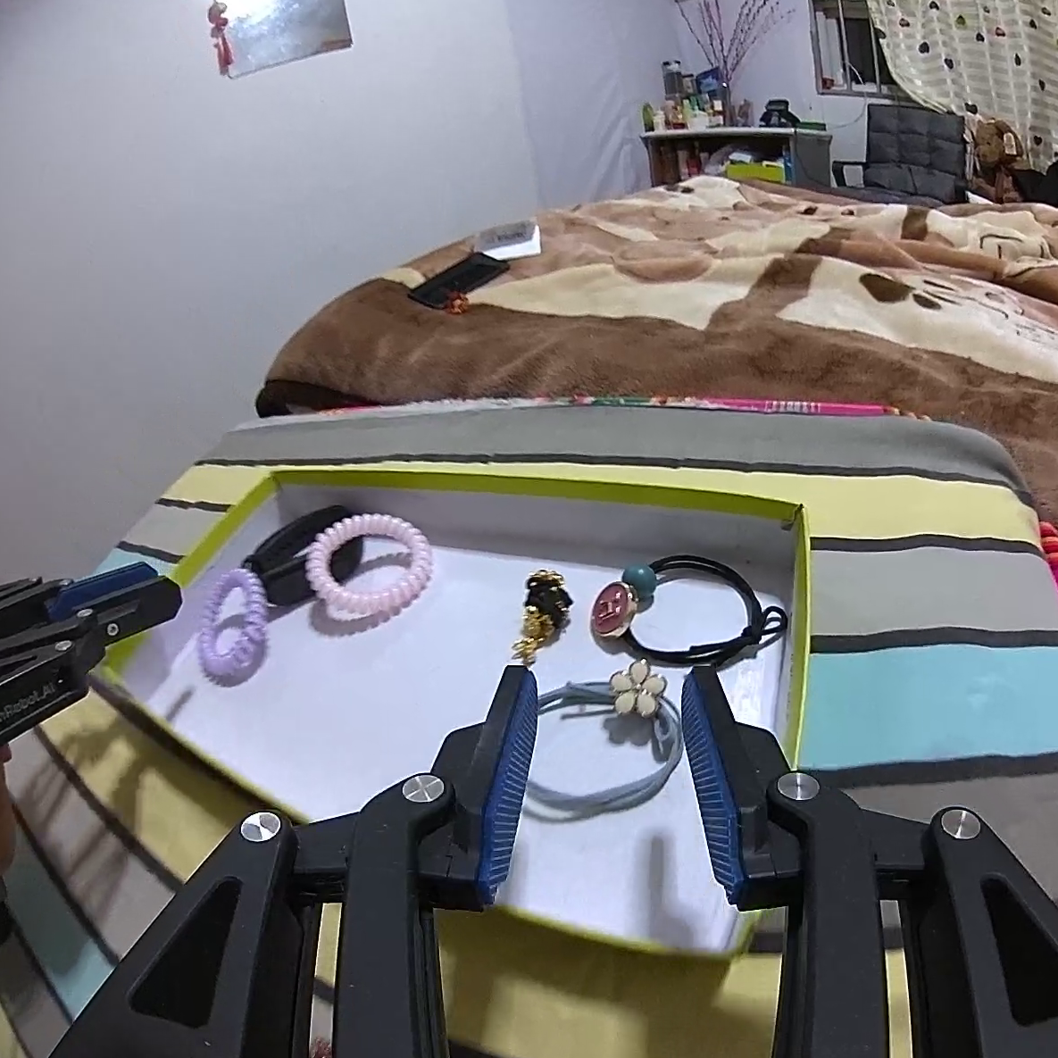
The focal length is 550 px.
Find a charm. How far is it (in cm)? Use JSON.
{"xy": [636, 689], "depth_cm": 16.1}
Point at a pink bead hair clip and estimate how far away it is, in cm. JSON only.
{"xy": [353, 605], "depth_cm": 20.9}
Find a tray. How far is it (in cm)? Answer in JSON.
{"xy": [343, 710], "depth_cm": 18.3}
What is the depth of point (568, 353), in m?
0.506
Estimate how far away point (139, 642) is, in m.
0.191
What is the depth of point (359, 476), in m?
0.252
